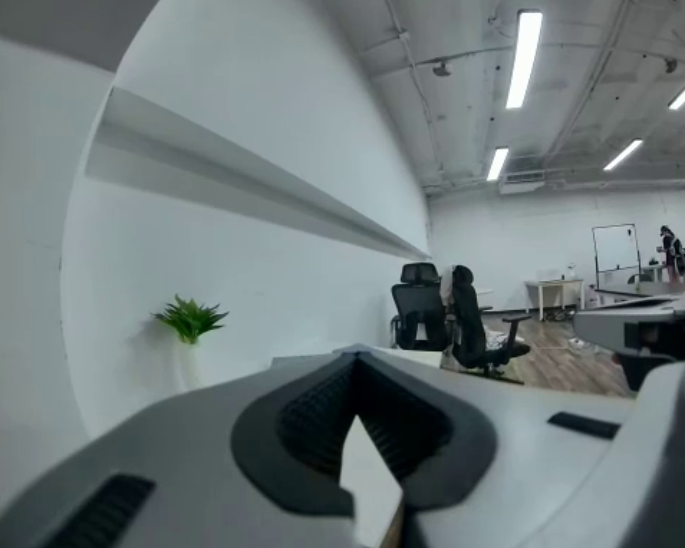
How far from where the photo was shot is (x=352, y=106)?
3.977 feet

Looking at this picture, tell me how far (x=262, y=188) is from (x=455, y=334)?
5.911ft

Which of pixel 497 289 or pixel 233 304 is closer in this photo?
pixel 233 304

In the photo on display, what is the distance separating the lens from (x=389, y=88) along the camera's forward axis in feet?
5.782

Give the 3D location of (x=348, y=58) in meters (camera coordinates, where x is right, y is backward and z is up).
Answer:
(0.022, -1.180, 1.621)

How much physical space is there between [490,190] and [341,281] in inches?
207.00

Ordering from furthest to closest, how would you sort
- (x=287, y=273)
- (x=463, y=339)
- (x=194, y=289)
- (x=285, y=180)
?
(x=463, y=339) → (x=287, y=273) → (x=285, y=180) → (x=194, y=289)

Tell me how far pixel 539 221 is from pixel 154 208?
6.374m

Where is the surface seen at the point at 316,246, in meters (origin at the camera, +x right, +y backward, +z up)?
(-0.136, -1.122, 0.145)

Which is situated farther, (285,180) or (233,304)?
(285,180)

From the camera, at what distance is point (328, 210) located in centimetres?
119.0

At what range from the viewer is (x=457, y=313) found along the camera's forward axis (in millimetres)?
1658

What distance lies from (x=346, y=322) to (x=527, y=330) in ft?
11.530

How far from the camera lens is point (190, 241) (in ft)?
1.839

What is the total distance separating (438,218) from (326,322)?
15.856 ft

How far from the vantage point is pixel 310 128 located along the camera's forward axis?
0.817 meters

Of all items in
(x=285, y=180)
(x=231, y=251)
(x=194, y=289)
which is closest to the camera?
(x=194, y=289)

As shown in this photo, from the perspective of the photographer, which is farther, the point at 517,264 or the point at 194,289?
the point at 517,264

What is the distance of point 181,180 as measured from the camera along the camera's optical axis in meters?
0.520

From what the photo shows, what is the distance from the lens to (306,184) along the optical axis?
0.824m

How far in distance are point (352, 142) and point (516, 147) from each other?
3.957 m

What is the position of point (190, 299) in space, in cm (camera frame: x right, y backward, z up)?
(-43.7, -56.1, -7.9)

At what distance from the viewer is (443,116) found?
7.697ft
